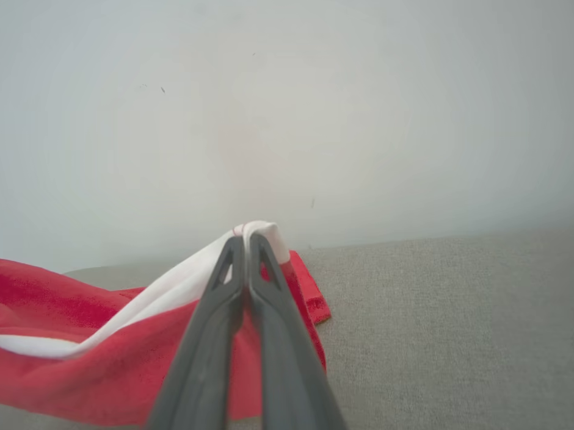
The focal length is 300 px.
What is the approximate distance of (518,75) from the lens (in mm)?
376

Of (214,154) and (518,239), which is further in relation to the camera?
(214,154)

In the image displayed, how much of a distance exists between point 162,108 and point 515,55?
1.617ft

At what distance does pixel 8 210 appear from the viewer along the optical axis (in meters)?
0.752

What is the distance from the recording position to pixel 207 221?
0.588 m

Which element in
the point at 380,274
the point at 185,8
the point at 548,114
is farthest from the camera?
the point at 185,8

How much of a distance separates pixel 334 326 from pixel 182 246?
0.461 meters

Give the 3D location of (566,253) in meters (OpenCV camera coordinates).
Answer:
(0.255, 0.035, 0.284)

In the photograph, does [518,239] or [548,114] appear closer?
[518,239]

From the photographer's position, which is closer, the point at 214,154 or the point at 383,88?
the point at 383,88

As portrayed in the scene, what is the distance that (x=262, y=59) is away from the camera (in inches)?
17.12

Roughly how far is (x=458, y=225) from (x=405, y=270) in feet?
0.690

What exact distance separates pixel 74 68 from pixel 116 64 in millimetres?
98

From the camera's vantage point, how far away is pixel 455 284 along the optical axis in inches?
10.96

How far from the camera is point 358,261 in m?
0.353

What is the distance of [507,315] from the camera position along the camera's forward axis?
23.4 centimetres

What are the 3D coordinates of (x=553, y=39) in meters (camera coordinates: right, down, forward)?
(0.295, -0.194, 0.353)

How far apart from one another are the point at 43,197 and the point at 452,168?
873 millimetres

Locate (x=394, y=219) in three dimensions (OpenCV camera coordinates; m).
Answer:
(0.171, 0.009, 0.493)

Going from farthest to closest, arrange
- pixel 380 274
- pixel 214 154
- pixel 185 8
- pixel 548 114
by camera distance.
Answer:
pixel 214 154
pixel 185 8
pixel 548 114
pixel 380 274

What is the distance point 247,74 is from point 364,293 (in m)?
0.348

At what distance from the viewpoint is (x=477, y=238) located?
1.117 feet

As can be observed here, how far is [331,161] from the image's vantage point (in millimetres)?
476
